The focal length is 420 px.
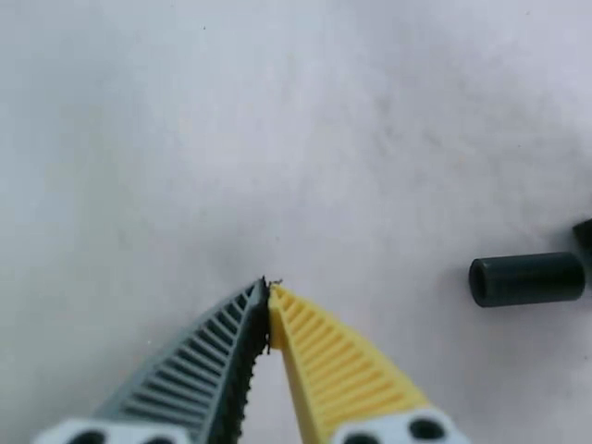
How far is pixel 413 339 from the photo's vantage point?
6.30 inches

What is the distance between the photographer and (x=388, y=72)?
19.5 centimetres

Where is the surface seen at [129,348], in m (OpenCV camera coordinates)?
(-0.064, 0.048, 0.160)

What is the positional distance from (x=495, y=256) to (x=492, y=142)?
0.167 feet

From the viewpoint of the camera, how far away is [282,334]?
11.3cm

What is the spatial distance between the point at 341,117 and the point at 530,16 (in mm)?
109

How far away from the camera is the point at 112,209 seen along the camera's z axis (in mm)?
176

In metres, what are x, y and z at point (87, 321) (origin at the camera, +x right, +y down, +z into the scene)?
(-0.082, 0.038, 0.164)

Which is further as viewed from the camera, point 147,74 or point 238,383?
point 147,74

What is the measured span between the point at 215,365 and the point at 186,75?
14.7 cm

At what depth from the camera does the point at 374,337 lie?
16.0cm

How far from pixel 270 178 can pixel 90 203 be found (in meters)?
0.077

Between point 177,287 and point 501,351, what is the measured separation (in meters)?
0.128

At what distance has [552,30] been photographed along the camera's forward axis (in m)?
0.201

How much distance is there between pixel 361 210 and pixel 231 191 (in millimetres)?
56

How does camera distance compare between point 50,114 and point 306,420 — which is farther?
point 50,114

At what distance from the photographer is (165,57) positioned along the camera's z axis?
19.8 centimetres

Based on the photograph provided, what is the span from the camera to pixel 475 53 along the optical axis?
197mm

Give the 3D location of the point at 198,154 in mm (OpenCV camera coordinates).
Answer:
(-43, -30, 183)

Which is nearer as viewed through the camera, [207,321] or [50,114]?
[207,321]

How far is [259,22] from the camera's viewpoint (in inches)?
8.01
